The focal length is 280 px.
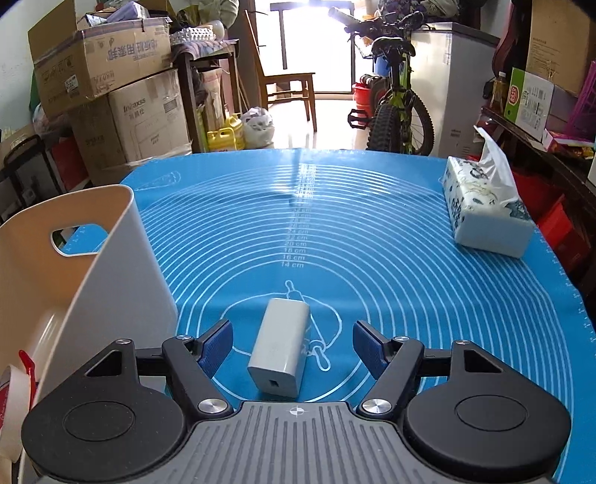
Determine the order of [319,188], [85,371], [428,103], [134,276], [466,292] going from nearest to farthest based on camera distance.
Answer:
1. [85,371]
2. [134,276]
3. [466,292]
4. [319,188]
5. [428,103]

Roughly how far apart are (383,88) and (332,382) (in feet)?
4.98

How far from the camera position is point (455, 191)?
27.5 centimetres

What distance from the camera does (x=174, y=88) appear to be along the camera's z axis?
0.86 metres

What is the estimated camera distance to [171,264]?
0.880ft

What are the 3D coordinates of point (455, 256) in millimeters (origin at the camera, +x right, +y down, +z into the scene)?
(161, -7, 253)

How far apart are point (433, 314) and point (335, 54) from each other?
3.02 m

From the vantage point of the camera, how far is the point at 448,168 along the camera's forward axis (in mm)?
313

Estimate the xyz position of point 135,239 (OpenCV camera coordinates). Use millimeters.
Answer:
(-93, -14, 141)

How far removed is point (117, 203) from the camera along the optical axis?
0.526ft

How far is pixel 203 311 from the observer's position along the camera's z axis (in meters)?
0.22

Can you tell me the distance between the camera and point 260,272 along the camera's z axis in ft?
0.83

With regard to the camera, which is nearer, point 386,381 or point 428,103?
point 386,381

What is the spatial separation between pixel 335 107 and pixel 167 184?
7.810 feet

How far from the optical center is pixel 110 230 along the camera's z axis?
0.583 ft

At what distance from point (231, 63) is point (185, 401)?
72.71 inches

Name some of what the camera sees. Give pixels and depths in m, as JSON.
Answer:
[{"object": "blue mat", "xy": [335, 223], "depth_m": 0.297}, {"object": "tissue box", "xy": [488, 220], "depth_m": 0.228}, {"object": "white charger", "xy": [281, 350], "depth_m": 0.151}]
